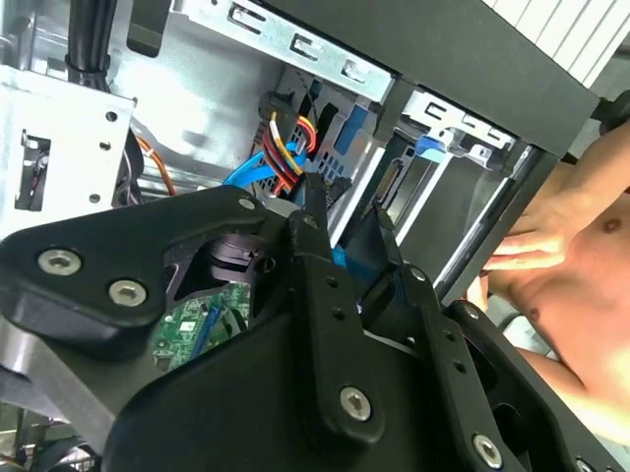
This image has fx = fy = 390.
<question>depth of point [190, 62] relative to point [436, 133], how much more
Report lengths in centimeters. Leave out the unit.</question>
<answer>7.9</answer>
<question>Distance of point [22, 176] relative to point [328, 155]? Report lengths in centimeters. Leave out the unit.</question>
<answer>15.4</answer>
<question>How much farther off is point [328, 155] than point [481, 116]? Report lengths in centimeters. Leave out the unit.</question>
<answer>5.5</answer>
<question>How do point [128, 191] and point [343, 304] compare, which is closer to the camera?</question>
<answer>point [343, 304]</answer>
